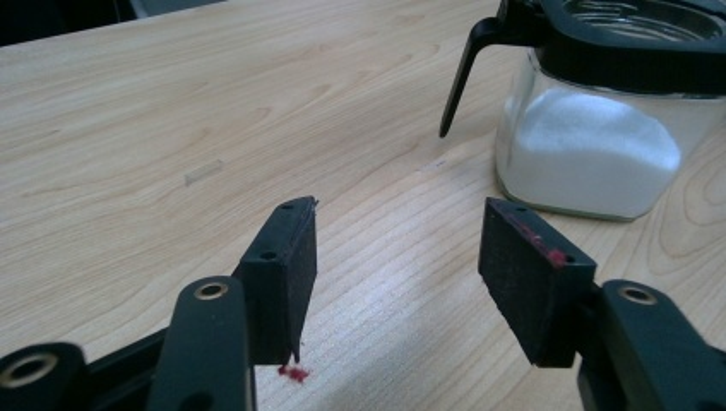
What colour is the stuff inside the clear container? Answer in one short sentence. It is white.
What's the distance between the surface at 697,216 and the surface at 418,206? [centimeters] 13.4
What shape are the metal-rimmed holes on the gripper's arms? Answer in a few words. Round, like small rings
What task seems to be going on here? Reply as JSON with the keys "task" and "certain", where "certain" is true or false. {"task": "The open gripper is over the table near a container, perhaps about to pick something up, but the exact task isn't clear.", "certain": false}
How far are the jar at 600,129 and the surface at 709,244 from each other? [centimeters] 7.8
